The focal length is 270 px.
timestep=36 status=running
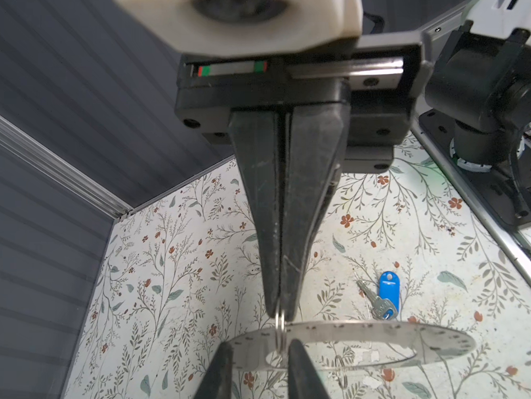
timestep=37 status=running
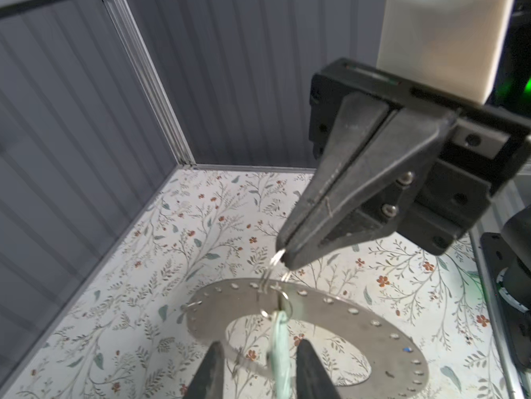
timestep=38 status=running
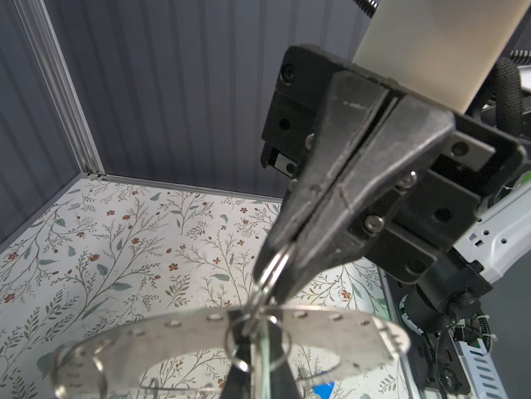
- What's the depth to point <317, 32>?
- 49.5 centimeters
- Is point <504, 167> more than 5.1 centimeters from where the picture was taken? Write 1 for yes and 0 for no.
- 1
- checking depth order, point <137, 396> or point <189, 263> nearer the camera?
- point <137, 396>
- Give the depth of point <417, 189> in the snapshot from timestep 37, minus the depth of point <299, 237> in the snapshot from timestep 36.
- 3.2 centimeters
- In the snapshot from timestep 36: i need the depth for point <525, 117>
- 25.2 centimeters
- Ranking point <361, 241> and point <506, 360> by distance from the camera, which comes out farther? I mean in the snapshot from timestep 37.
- point <506, 360>
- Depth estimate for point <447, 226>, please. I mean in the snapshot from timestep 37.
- 13.9 centimeters
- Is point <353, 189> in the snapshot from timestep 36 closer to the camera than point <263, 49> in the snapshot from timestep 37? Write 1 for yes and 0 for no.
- 1
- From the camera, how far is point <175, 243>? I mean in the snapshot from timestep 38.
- 52.6 centimeters
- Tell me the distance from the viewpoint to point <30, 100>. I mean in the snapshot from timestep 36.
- 53.7 centimeters
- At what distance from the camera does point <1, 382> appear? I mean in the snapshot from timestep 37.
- 45.6 centimeters
